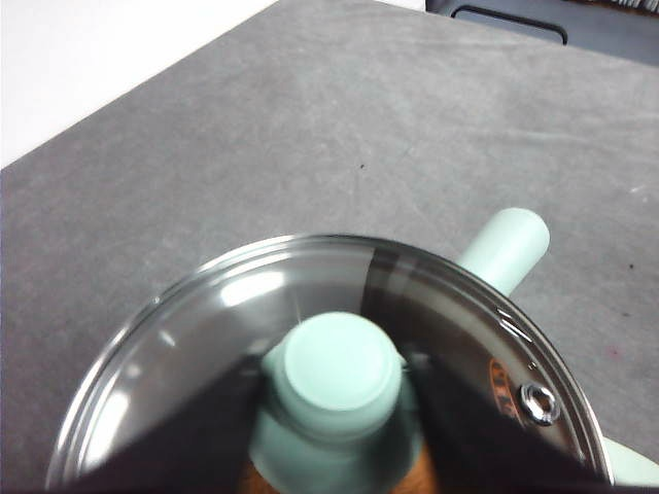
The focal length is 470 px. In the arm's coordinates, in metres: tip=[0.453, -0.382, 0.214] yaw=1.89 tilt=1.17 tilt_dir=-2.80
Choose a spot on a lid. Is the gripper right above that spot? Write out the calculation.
Lid: at (252, 293)
Going straight down, the gripper lands at: (340, 359)
Offset right in the picture ≈ -0.034 m
Offset up in the picture ≈ 0.045 m
Picture right, in the arm's axes = (cos(yaw), sin(yaw)) = (cos(1.89), sin(1.89)) = (-0.314, 0.949)
Picture up, in the arm's axes = (-sin(yaw), cos(yaw)) = (-0.949, -0.314)
Move = offset right × picture right + offset up × picture up = -0.034 × (-0.314, 0.949) + 0.045 × (-0.949, -0.314) = (-0.032, -0.046) m
Goal = tip + move = (0.453, -0.382) + (-0.032, -0.046) = (0.421, -0.428) m
Length of the move = √((-0.032)² + (-0.046)²) = 0.056 m
Lined up (within 0.02 m)? 0.056 ≥ 0.02, so no
